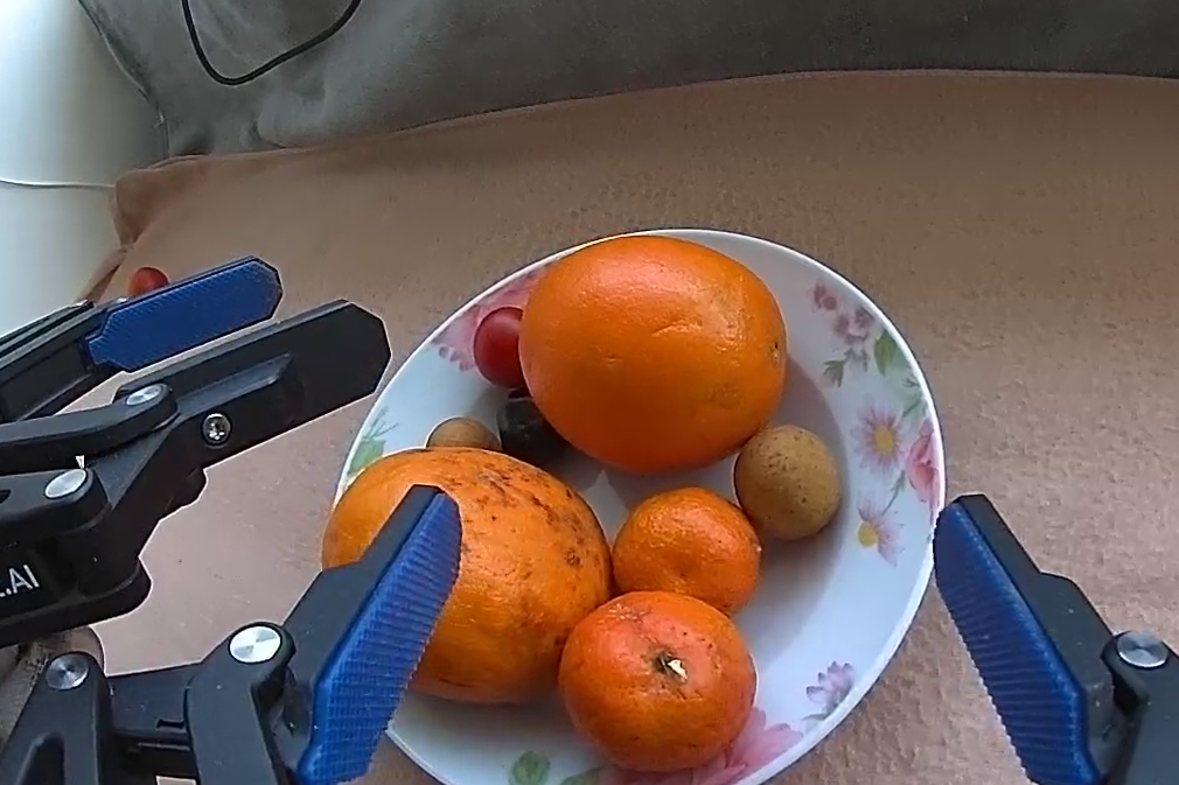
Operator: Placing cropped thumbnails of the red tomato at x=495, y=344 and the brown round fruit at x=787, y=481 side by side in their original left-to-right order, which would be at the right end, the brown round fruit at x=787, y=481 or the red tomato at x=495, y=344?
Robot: the brown round fruit
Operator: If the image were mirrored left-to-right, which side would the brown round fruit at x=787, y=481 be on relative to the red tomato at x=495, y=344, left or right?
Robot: left
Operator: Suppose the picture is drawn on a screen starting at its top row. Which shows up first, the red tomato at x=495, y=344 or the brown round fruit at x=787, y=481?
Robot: the red tomato
